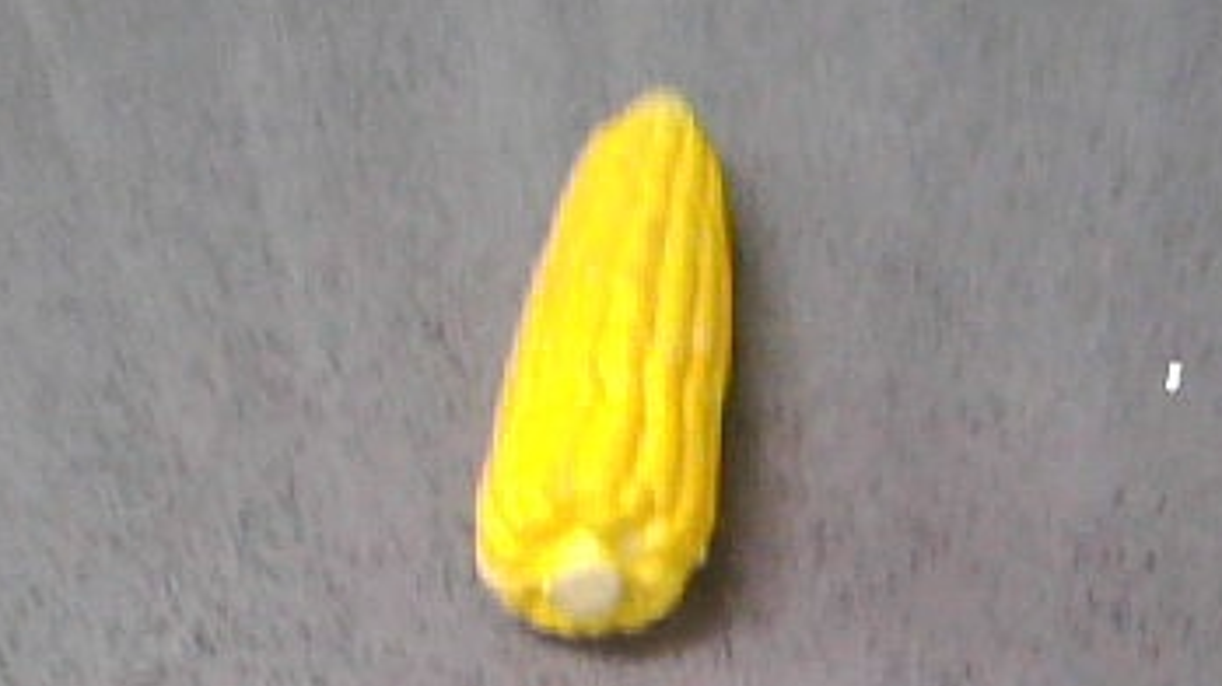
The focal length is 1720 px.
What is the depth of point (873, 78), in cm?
51.2
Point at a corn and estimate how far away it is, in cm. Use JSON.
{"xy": [596, 488], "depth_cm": 33.1}
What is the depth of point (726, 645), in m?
0.362
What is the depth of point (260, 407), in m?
0.414
